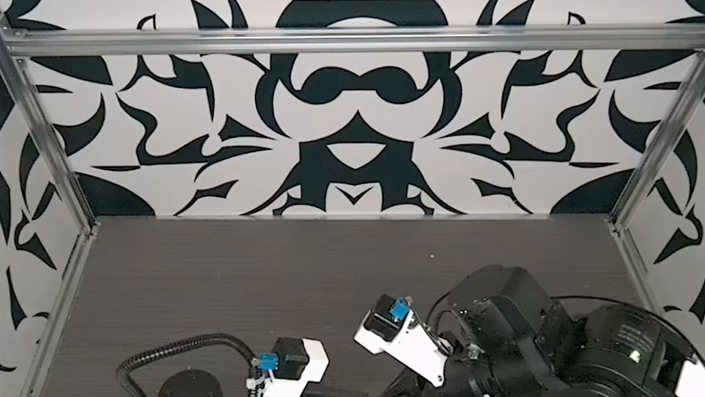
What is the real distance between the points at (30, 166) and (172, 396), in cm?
78.6
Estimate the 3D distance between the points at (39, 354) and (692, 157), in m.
1.277
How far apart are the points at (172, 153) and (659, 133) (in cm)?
96.1
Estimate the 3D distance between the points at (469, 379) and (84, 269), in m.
0.947
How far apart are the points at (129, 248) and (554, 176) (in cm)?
91.9
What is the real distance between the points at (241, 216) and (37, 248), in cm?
41.3
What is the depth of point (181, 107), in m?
1.074
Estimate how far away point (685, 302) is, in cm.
106.3
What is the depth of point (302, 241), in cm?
123.5
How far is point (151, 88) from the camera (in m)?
1.031
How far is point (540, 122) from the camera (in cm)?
110.4
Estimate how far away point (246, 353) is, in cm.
52.9
